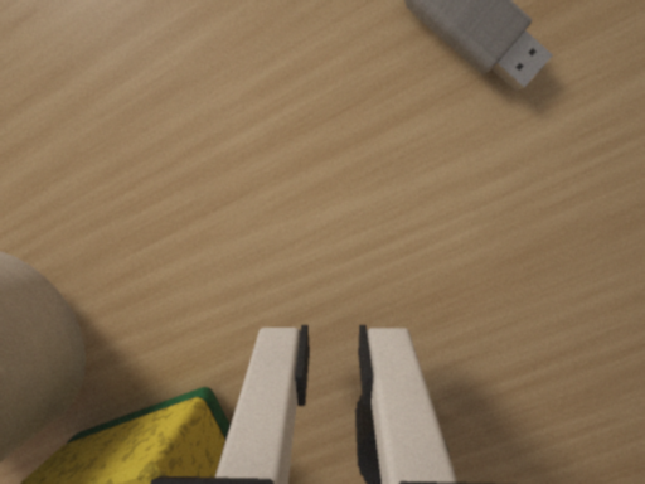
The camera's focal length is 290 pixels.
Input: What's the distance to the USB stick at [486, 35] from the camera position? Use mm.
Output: 89 millimeters.
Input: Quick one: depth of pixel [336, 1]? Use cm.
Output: 9.8 centimeters.
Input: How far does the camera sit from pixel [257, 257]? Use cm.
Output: 11.5 centimeters.
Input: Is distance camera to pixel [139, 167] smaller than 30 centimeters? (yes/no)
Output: Yes.
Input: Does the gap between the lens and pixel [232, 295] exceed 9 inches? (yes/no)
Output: No.
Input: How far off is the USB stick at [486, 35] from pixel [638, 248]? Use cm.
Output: 9.2 centimeters.
